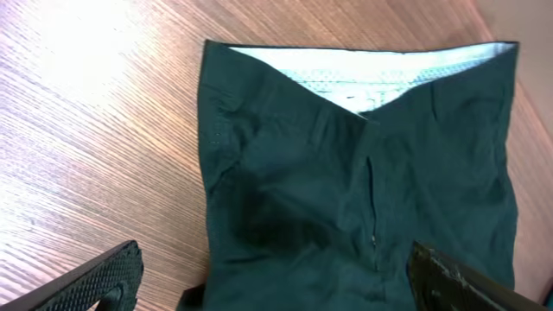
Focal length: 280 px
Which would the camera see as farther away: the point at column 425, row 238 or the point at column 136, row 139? point at column 425, row 238
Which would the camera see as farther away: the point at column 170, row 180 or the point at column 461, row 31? point at column 461, row 31
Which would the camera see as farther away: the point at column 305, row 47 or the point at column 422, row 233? point at column 422, row 233
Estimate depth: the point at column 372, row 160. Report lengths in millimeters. 331
